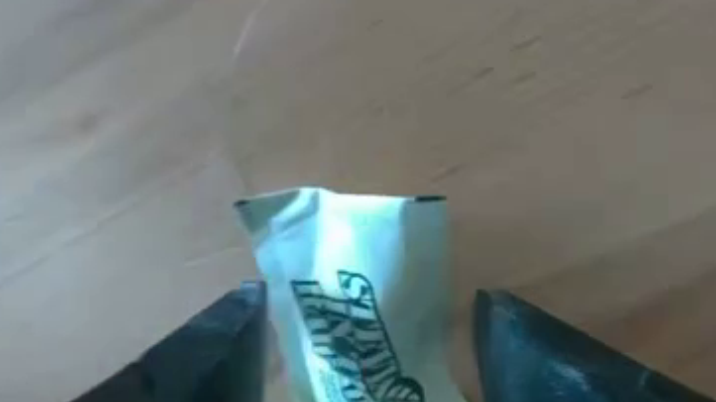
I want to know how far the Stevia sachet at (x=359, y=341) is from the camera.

about 10.0 centimetres

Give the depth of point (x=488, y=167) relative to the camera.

about 9.1 centimetres

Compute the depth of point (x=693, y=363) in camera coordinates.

about 10.3 centimetres

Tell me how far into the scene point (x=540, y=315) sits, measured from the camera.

about 9.4 centimetres

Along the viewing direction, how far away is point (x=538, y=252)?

about 9.7 centimetres

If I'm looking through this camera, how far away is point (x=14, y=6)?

about 8.8 centimetres

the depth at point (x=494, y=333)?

about 9.8 centimetres

